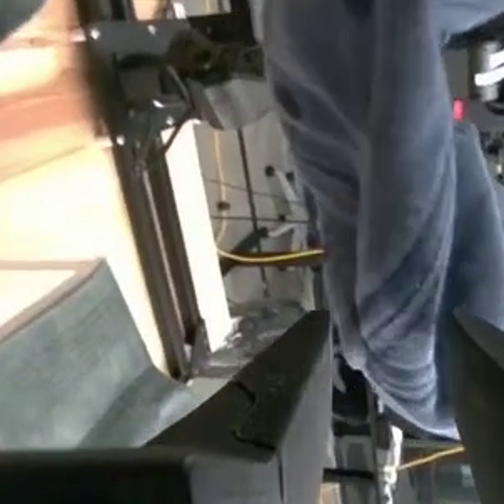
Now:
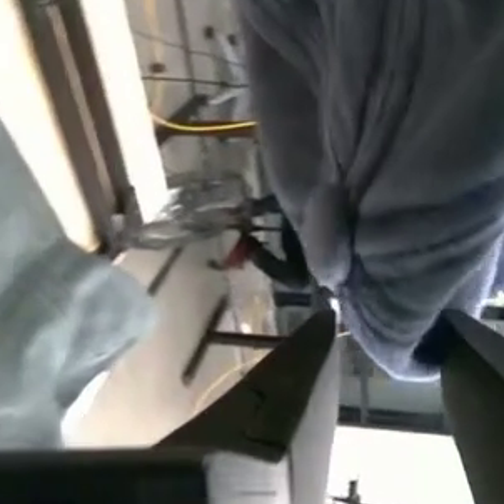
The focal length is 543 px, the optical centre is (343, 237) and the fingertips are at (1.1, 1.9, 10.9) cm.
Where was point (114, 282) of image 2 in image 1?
[188, 404]
